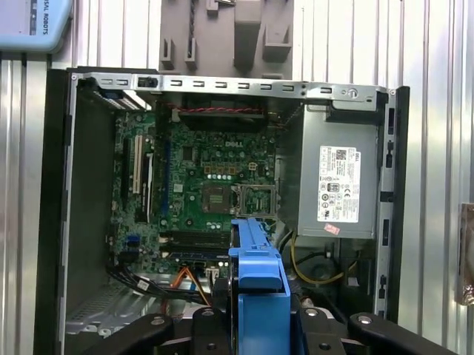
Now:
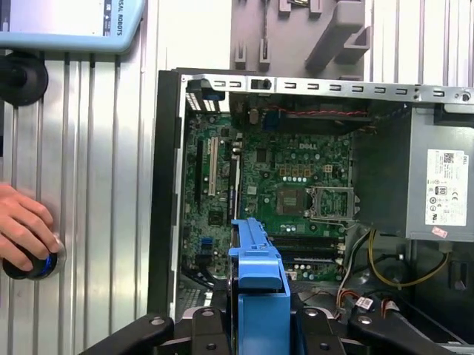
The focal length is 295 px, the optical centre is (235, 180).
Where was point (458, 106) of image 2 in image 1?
[346, 102]
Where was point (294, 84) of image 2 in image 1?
[180, 82]
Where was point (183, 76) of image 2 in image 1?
[73, 74]
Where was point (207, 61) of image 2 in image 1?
[139, 60]
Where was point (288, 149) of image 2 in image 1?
[214, 147]
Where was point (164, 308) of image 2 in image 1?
[53, 302]
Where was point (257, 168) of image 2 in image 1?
[183, 166]
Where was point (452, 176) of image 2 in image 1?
[344, 173]
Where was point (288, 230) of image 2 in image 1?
[213, 227]
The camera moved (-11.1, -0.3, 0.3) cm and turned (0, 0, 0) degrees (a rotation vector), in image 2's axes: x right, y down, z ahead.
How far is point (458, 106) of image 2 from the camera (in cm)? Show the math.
Same point in image 1: (346, 102)
Lens distortion: small
With the camera's turn undone = (346, 102) rotated by (0, 0, 0) degrees = (346, 102)
Shift in x = 346 - 458 = -112 px
Pixels from centre = 346 - 235 = 111 px
Depth = (focal length · move right - pixels from centre · move ahead) / shift = (295 · (-11.1) - 111 · 0.3) / (-112) = (-3274.5 - 33.3) / (-112) = -3307.8 / (-112) = 29.5 cm
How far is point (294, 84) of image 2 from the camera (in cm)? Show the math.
Same point in image 1: (180, 82)
Lens distortion: small
With the camera's turn undone = (180, 82) rotated by (0, 0, 0) degrees = (180, 82)
Shift in x = 180 - 294 = -114 px
Pixels from centre = 180 - 235 = -55 px
Depth = (focal length · move right - pixels from centre · move ahead) / shift = (295 · (-11.1) - (-55) · 0.3) / (-114) = (-3274.5 - (-16.5)) / (-114) = -3258 / (-114) = 28.6 cm
